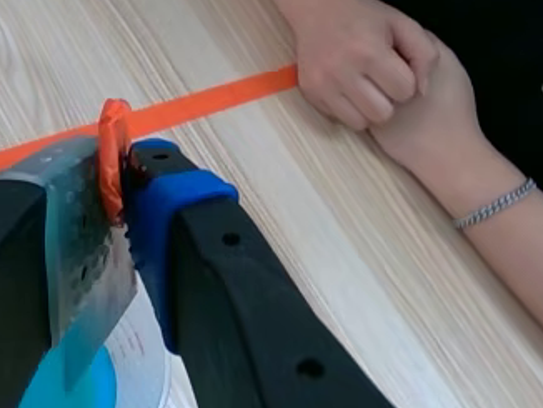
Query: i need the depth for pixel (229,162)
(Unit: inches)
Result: 17.9
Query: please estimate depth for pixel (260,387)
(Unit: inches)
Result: 2.6
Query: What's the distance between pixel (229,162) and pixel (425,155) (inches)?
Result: 6.2
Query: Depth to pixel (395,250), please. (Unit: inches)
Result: 19.4
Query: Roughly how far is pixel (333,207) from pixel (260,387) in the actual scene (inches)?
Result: 16.5
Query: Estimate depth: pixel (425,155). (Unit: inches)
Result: 20.3
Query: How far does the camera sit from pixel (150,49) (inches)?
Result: 18.4
